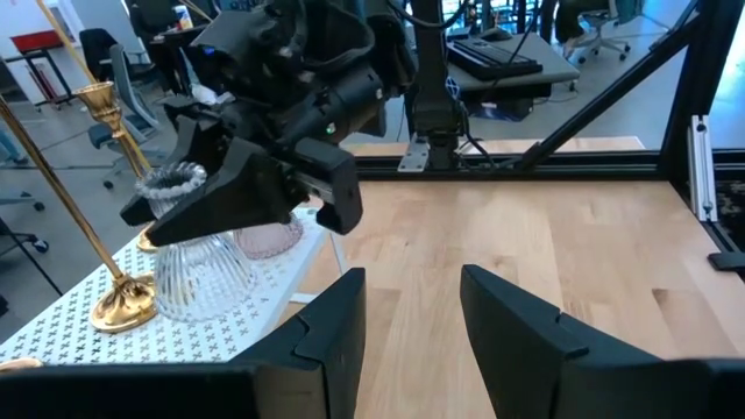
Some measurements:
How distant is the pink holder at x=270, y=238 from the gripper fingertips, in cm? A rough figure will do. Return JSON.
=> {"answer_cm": 25}
